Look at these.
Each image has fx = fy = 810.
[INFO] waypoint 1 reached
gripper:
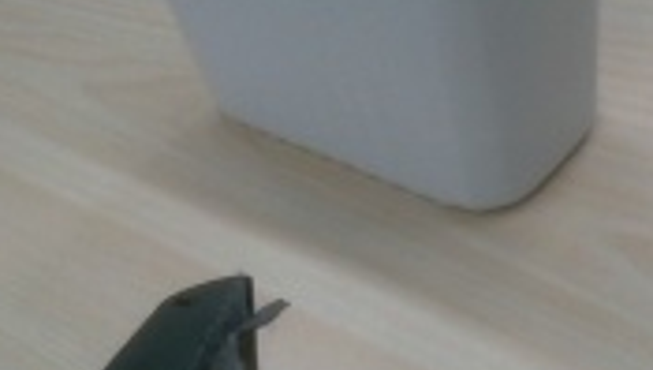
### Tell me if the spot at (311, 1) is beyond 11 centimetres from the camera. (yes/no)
Yes.

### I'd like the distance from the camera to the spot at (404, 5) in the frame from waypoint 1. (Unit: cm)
20.6 centimetres.

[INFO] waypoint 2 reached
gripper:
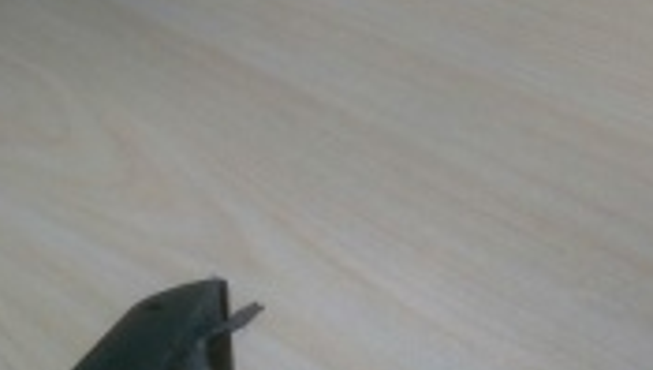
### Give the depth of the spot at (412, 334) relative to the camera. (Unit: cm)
16.2 centimetres.

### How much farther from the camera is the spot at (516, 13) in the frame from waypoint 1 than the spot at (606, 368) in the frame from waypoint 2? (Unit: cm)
6.1 centimetres.

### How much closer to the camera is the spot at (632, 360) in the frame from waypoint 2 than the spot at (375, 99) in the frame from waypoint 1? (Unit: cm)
9.6 centimetres.

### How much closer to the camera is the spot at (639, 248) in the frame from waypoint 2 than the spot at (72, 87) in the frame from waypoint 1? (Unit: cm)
21.2 centimetres.

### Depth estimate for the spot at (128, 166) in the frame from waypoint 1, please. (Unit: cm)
31.7 centimetres.

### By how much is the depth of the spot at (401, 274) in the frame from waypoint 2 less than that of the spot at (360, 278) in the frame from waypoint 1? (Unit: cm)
7.2 centimetres.

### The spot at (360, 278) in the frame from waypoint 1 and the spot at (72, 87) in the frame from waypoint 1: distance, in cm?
18.8 centimetres.

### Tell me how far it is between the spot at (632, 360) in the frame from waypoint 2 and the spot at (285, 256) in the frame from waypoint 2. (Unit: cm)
7.8 centimetres.

